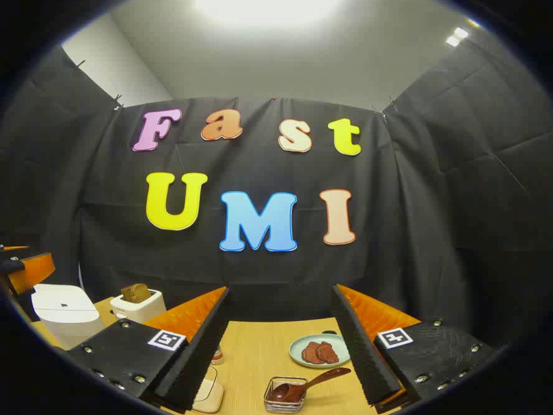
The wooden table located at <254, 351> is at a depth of 49.6 centimetres.
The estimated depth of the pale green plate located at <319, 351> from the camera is 45.5 centimetres.
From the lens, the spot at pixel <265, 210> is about 96.4 centimetres away.
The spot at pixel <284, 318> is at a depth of 83.8 centimetres.
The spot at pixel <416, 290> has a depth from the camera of 64.7 centimetres.
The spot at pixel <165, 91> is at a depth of 209.8 centimetres.
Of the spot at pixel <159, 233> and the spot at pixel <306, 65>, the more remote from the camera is the spot at pixel <306, 65>.
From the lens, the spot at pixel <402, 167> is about 91.9 centimetres away.
